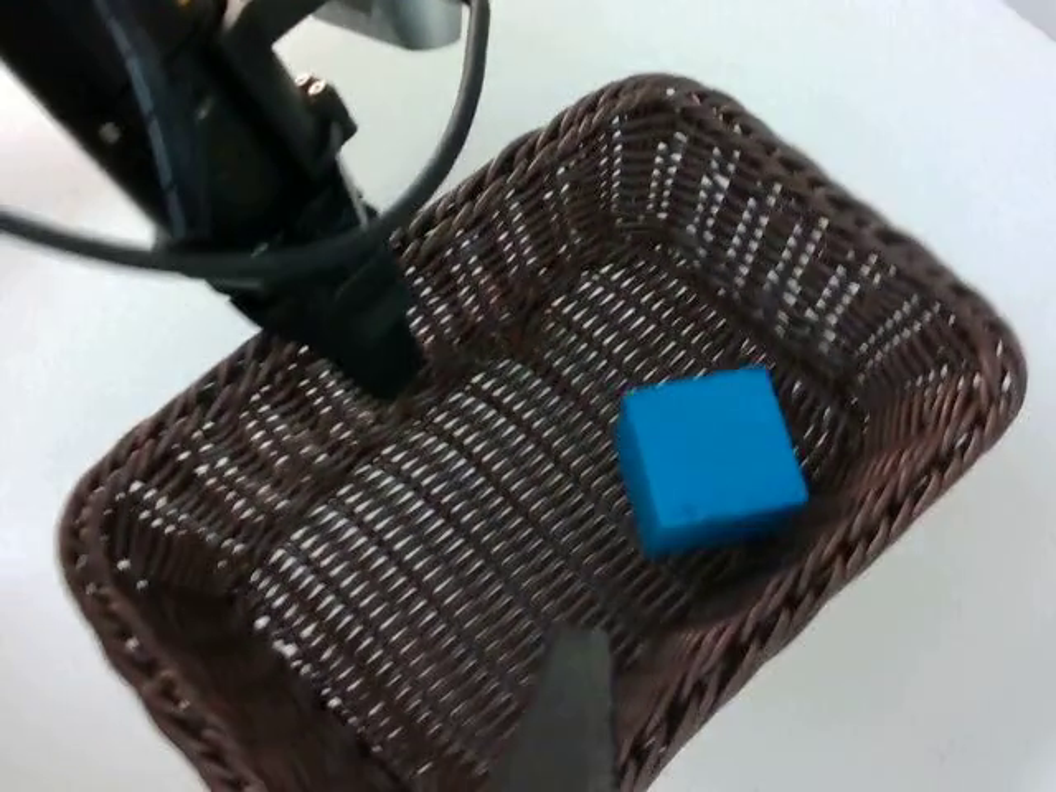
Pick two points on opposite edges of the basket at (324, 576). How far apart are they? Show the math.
Actual size ≈ 33.7 cm
Edge pixels: (191, 760), (886, 226)
Size in pixels = √((886 - 191)² + (760 - 226)²) = 876 px
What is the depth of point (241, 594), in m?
0.454
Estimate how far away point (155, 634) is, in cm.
36.5
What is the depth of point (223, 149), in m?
0.282
